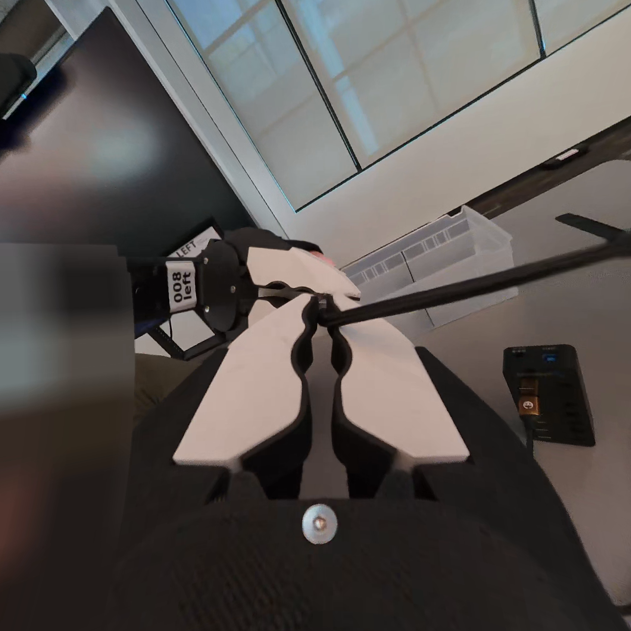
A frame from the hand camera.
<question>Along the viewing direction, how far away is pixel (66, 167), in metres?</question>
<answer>I'd estimate 1.40 m.</answer>
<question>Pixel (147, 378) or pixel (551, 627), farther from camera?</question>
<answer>Looks like pixel (147, 378).</answer>
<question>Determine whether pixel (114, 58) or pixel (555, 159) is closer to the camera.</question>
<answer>It's pixel (114, 58).</answer>
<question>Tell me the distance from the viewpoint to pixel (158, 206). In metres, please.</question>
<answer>Approximately 1.46 m.</answer>
